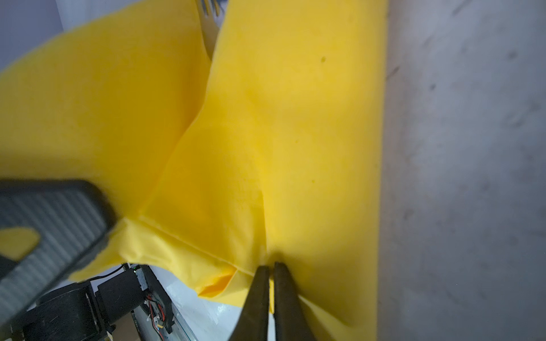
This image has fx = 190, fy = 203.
From where this photo was taken, how far away is the surface at (401, 131)?
a. 0.053 m
b. 0.094 m
-> a
What distance separates the surface at (386, 162) from the surface at (427, 68)?
a. 0.024 m
b. 0.012 m
-> a
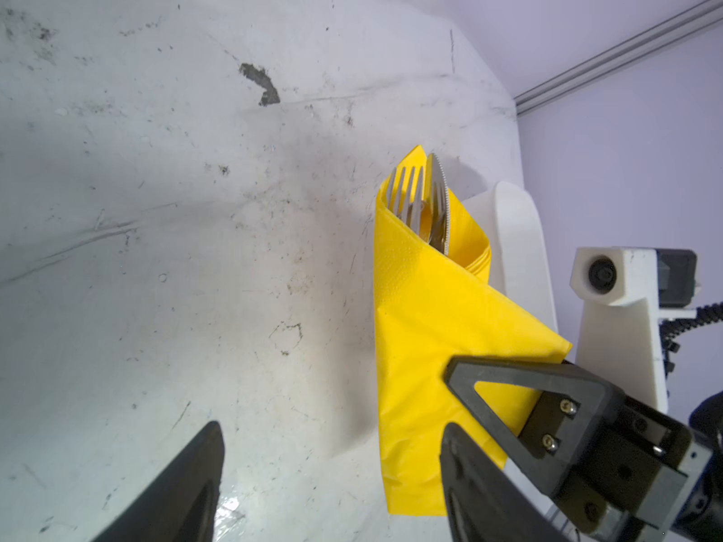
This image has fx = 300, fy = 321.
From where this photo was taken, how far away is the surface at (94, 197)?
a. 0.573 m
b. 0.135 m
c. 0.278 m
d. 1.180 m
-> b
What distance separates the surface at (495, 466) from the surface at (523, 163)?
a. 0.347 m
b. 0.763 m
c. 0.072 m
d. 0.158 m
-> b
